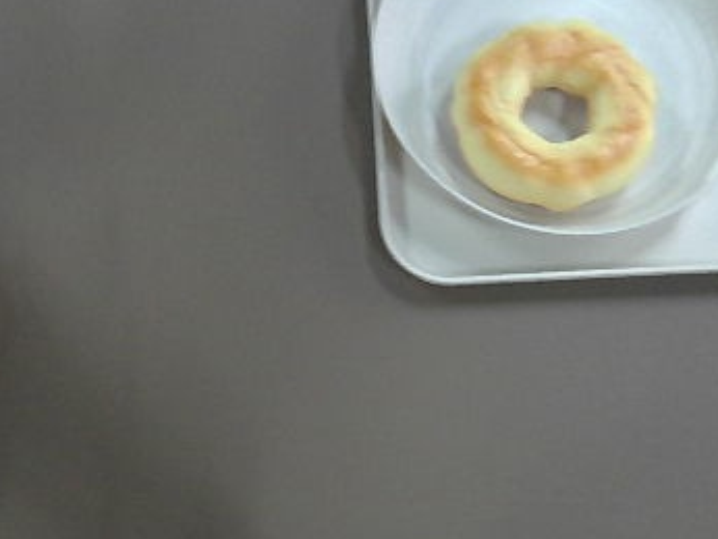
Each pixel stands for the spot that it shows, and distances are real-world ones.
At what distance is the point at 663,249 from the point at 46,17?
0.354 m

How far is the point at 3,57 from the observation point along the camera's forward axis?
20.66 inches

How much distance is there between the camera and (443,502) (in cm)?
46.0

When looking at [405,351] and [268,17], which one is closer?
[405,351]

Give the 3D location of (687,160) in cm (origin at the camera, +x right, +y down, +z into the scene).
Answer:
(17.2, -5.6, 51.8)

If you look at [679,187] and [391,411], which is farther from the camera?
[679,187]

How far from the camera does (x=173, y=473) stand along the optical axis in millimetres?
457

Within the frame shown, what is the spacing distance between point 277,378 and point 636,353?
18.1cm

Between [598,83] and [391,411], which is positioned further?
[598,83]

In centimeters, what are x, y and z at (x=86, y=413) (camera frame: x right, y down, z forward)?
(-13.3, 7.0, 46.4)

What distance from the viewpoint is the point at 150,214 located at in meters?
0.500

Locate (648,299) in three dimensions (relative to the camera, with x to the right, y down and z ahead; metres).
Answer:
(0.148, 0.016, 0.500)

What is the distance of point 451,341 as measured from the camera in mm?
487

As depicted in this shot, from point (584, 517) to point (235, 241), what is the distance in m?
0.220

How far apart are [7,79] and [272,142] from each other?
5.83 inches

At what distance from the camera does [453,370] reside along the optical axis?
48.2 centimetres

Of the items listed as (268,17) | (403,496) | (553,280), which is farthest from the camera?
(268,17)

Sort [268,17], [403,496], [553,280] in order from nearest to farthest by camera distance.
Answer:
[403,496] < [553,280] < [268,17]

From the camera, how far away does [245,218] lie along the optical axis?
1.646ft

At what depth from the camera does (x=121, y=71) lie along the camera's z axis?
52.6 cm

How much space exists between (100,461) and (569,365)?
236 mm

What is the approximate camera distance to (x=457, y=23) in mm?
542

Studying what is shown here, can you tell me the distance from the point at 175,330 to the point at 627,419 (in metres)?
0.229
